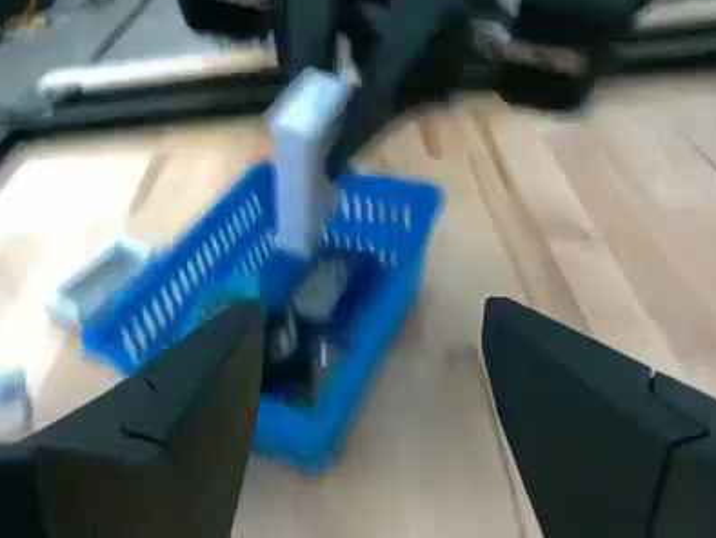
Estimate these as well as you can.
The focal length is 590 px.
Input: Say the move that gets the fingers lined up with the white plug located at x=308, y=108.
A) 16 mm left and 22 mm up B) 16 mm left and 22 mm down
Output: A
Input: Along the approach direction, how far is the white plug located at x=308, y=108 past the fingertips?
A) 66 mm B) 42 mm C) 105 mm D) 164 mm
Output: C
